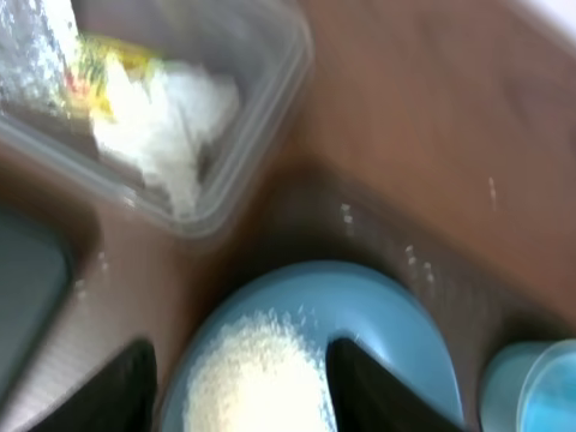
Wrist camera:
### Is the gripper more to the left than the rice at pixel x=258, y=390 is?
yep

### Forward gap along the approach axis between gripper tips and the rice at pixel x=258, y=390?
11.6 cm

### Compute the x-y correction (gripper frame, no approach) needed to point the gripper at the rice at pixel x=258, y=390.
right by 1.2 cm, down by 15.2 cm

